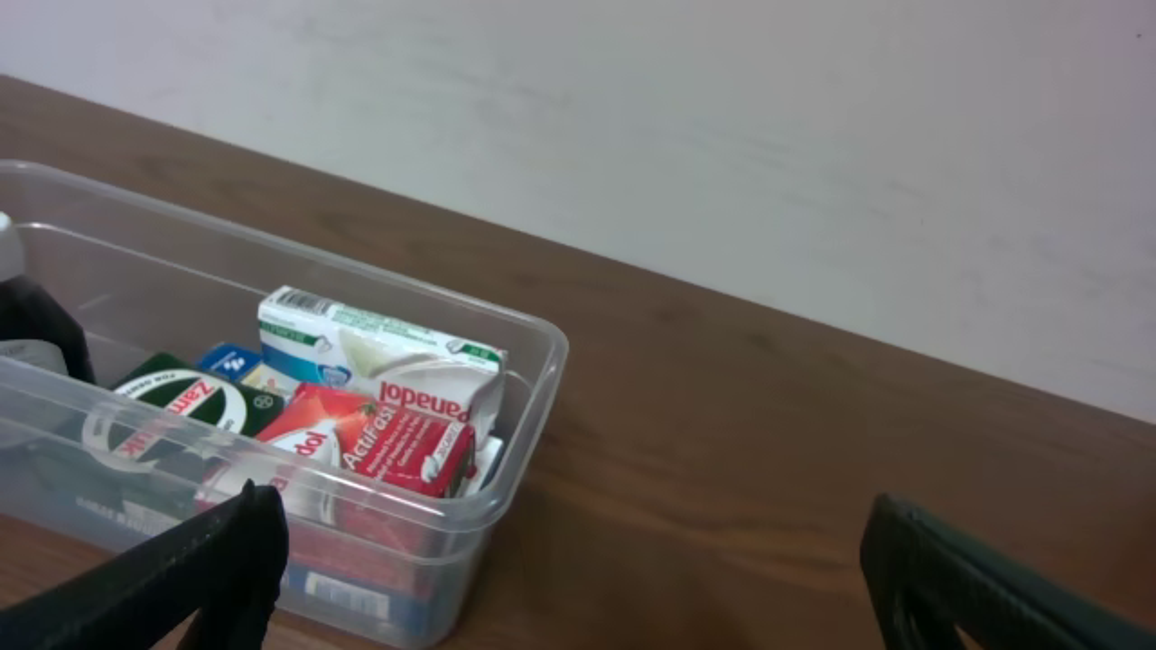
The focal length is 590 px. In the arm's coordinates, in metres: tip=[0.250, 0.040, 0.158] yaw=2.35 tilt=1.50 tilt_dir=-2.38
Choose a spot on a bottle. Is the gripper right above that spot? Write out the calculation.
Bottle: at (42, 334)
Spot straight below the gripper: below the image
Offset right in the image ≈ -0.214 m
Offset up in the image ≈ 0.147 m
Image right, in the arm's axes = (cos(yaw), sin(yaw)) = (cos(2.35), sin(2.35)) = (-0.703, 0.711)
Image up, in the arm's axes = (-sin(yaw), cos(yaw)) = (-0.711, -0.703)
Move = offset right × image right + offset up × image up = -0.214 × (-0.703, 0.711) + 0.147 × (-0.711, -0.703) = (0.046, -0.255) m
New position = tip + move = (0.250, 0.040) + (0.046, -0.255) = (0.296, -0.215) m
Length of the move = √(0.046² + (-0.255)²) = 0.259 m
Lined up (within 0.02 m)? 0.259 ≥ 0.02, so no
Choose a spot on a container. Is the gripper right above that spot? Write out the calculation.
Container: at (158, 271)
Spot straight below the gripper: below the image
Offset right in the image ≈ -0.213 m
Offset up in the image ≈ 0.223 m
Image right, in the arm's axes = (cos(yaw), sin(yaw)) = (cos(2.35), sin(2.35)) = (-0.703, 0.711)
Image up, in the arm's axes = (-sin(yaw), cos(yaw)) = (-0.711, -0.703)
Move = offset right × image right + offset up × image up = -0.213 × (-0.703, 0.711) + 0.223 × (-0.711, -0.703) = (-0.009, -0.308) m
New position = tip + move = (0.250, 0.040) + (-0.009, -0.308) = (0.241, -0.268) m
Length of the move = √((-0.009)² + (-0.308)²) = 0.308 m
Lined up (within 0.02 m)? 0.308 ≥ 0.02, so no
